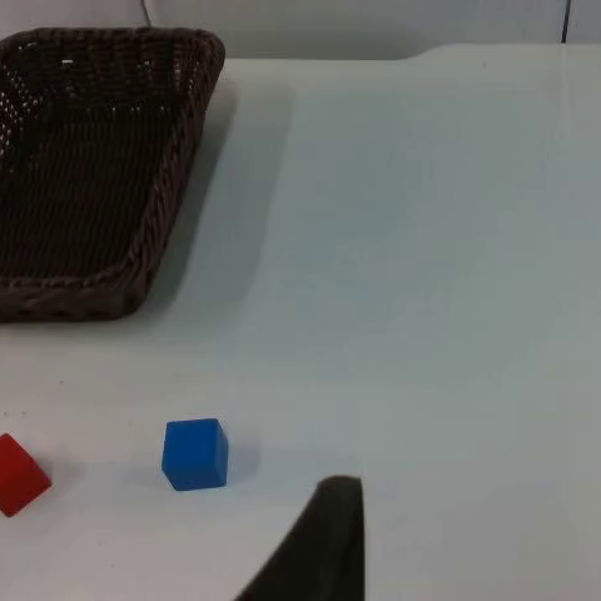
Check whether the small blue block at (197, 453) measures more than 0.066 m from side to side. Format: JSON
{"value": false}
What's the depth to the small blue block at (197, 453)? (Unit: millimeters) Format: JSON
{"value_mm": 417}
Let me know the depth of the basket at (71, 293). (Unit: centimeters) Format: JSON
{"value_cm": 47.7}
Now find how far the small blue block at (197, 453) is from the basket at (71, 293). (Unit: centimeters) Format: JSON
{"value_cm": 14.2}
